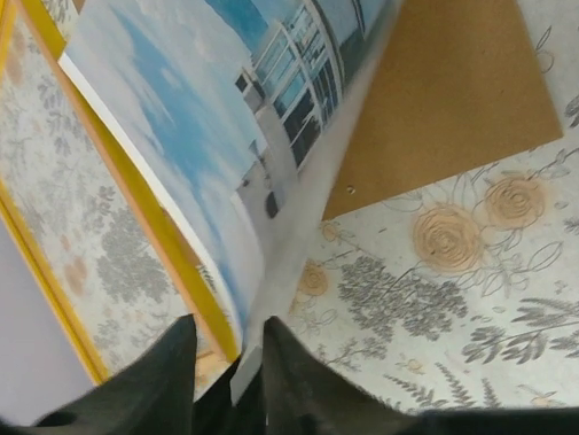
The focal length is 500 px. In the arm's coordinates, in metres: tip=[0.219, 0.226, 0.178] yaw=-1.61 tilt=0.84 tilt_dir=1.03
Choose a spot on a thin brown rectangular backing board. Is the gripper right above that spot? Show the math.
Thin brown rectangular backing board: pixel (458, 111)
Going straight down, the gripper lands at: (465, 183)
Error right in the picture: about -0.009 m
Error up in the picture: about 0.036 m
Picture right, in the arm's axes = (cos(yaw), sin(yaw)) = (cos(-1.61), sin(-1.61)) = (-0.039, -0.999)
Picture up, in the arm's axes = (-sin(yaw), cos(yaw)) = (0.999, -0.039)
Move = error right * picture right + error up * picture up = -0.009 * (-0.039, -0.999) + 0.036 * (0.999, -0.039) = (0.036, 0.008) m
New position = tip + move = (0.219, 0.226) + (0.036, 0.008) = (0.255, 0.234) m
Distance to move = sqrt(0.036^2 + 0.008^2) = 0.037 m
Lined up (within 0.02 m)? 0.037 >= 0.02, so no
